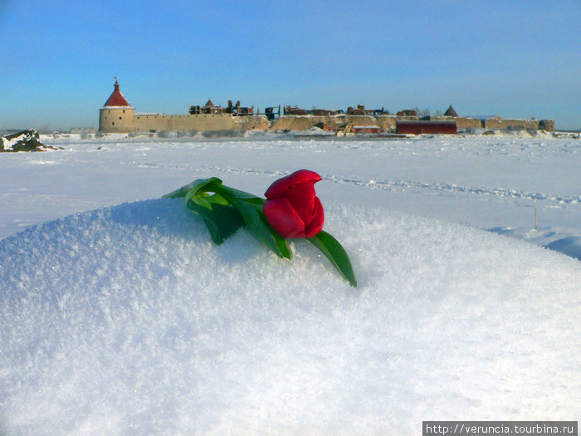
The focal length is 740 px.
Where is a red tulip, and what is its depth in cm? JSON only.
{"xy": [295, 205], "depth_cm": 67.0}
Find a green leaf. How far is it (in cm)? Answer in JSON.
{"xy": [212, 208], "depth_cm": 69.6}
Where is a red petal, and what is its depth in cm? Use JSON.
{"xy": [291, 182], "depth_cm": 66.6}
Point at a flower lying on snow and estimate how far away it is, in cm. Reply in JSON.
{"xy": [267, 214], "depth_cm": 66.8}
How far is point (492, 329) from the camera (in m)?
0.634
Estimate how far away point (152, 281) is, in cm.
64.5
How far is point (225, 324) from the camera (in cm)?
61.0
